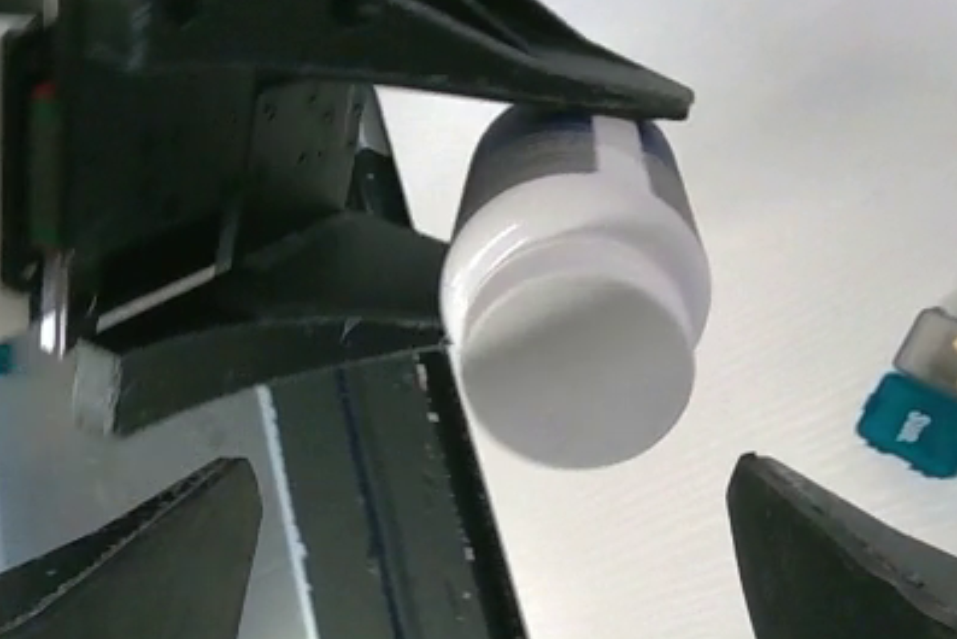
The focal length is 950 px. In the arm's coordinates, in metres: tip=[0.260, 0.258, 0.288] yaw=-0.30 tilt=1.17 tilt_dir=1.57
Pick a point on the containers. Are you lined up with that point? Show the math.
Containers: at (936, 401)
Going straight down, the gripper lands at: (546, 481)
Error right in the image ≈ 0.021 m
Error up in the image ≈ 0.042 m
Image right, in the arm's axes = (cos(yaw), sin(yaw)) = (cos(-0.30), sin(-0.30)) = (0.955, -0.296)
Image up, in the arm's axes = (-sin(yaw), cos(yaw)) = (0.296, 0.955)
Move = error right × image right + error up × image up = 0.021 × (0.955, -0.296) + 0.042 × (0.296, 0.955) = (0.032, 0.034) m
Target = tip + move = (0.260, 0.258) + (0.032, 0.034) = (0.292, 0.292) m
Distance to move = √(0.032² + 0.034²) = 0.047 m
Lined up (within 0.02 m)? 0.047 ≥ 0.02, so no
